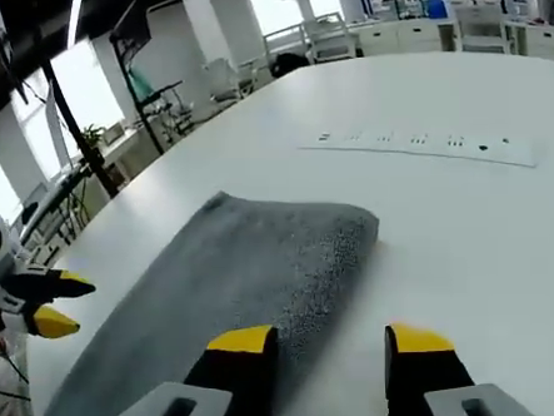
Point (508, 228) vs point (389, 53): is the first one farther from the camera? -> no
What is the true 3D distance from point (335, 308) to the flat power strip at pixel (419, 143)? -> about 21.1 centimeters
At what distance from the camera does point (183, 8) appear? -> about 380.6 centimeters
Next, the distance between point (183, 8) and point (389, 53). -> about 415.3 centimeters
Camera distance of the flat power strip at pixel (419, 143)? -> about 25.2 centimeters
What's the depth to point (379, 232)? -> about 18.5 centimeters
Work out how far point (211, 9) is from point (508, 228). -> about 456.1 centimeters
